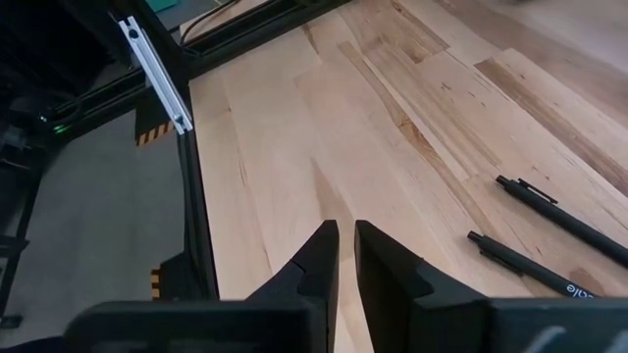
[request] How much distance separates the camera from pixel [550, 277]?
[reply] approx. 20.4 cm
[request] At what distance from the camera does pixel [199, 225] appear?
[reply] approx. 31.8 cm
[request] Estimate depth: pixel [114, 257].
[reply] approx. 142.1 cm
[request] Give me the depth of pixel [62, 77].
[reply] approx. 209.3 cm
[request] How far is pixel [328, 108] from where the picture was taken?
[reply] approx. 35.4 cm
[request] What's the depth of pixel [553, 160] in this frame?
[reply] approx. 25.1 cm
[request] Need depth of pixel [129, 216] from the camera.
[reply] approx. 153.5 cm
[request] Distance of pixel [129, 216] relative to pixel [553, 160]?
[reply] approx. 171.3 cm
